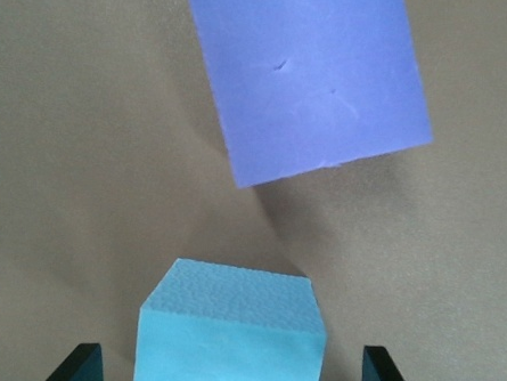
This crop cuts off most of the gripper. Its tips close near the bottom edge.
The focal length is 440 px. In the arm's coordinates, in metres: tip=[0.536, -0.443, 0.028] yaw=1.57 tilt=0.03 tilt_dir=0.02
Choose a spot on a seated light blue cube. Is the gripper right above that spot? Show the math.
Seated light blue cube: pixel (231, 338)
Spot straight below the gripper: (232, 370)
Gap right in the image ≈ 0.002 m
Gap up in the image ≈ 0.022 m
Image right, in the arm's axes = (cos(yaw), sin(yaw)) = (cos(1.57), sin(1.57)) = (0.001, 1.000)
Image up, in the arm's axes = (-sin(yaw), cos(yaw)) = (-1.000, 0.001)
Move = gap right × image right + gap up × image up = 0.002 × (0.001, 1.000) + 0.022 × (-1.000, 0.001) = (-0.022, 0.002) m
New position = tip + move = (0.536, -0.443) + (-0.022, 0.002) = (0.514, -0.441) m
Length of the move = √((-0.022)² + 0.002²) = 0.022 m
Lined up (within 0.02 m)? 0.022 ≥ 0.02, so no
